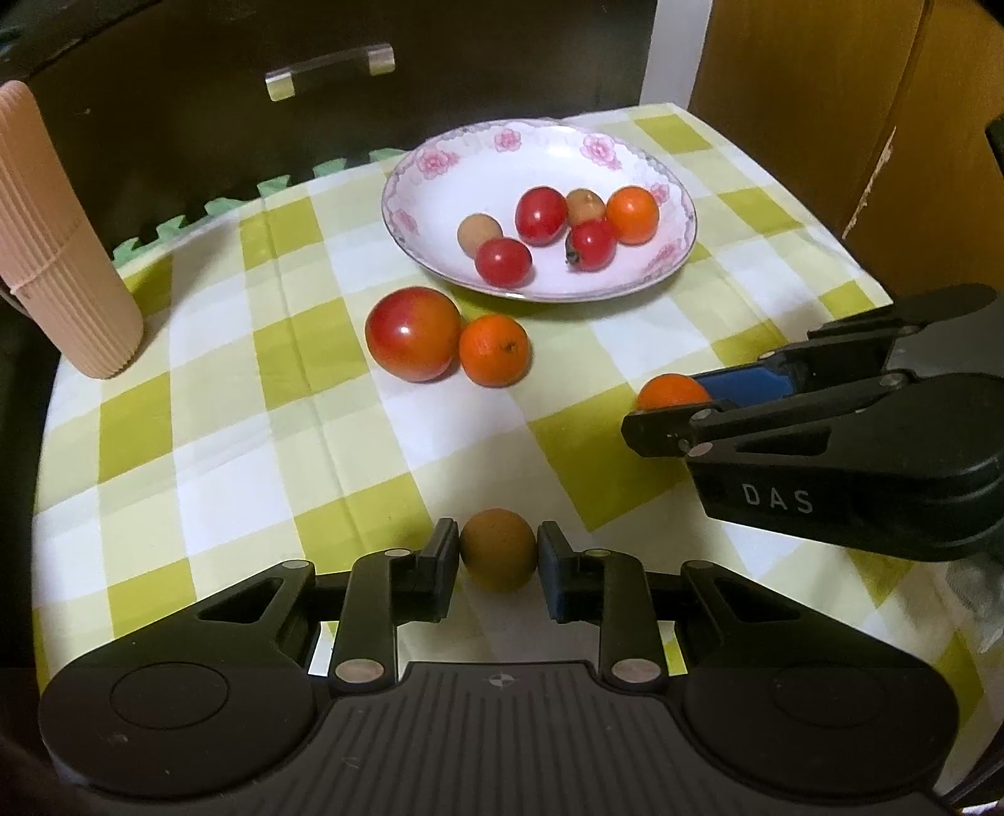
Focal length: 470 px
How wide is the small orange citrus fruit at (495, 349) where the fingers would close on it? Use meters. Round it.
0.03 m

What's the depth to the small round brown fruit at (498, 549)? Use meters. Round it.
0.14 m

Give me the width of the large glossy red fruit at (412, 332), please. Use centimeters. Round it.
4 cm

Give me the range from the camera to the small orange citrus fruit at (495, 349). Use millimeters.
203 mm

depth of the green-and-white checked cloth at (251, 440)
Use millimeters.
202 mm

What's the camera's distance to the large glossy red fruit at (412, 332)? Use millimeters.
195 mm

